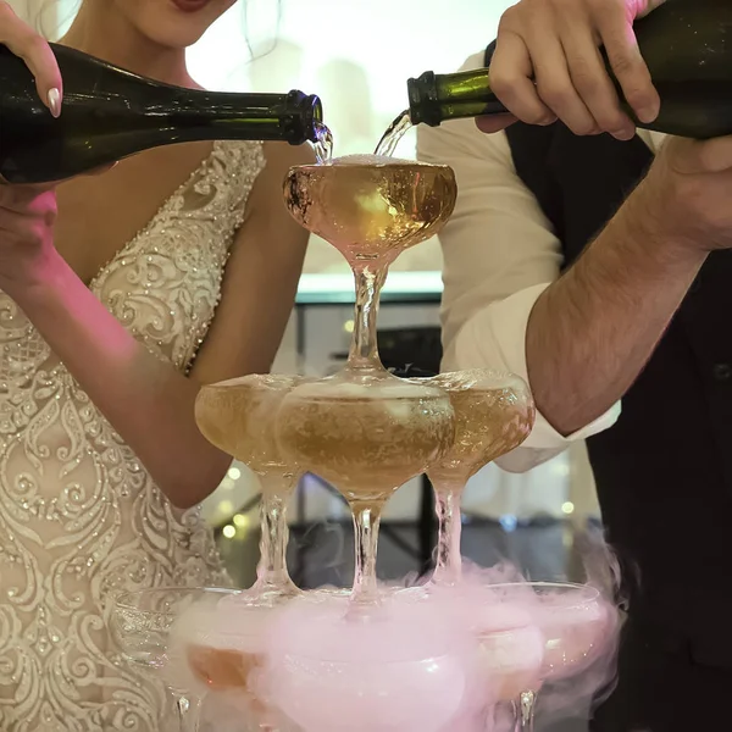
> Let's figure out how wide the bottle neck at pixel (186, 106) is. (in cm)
2.8
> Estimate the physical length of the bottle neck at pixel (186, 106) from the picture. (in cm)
13.5
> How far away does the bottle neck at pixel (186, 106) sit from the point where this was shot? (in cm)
74.8
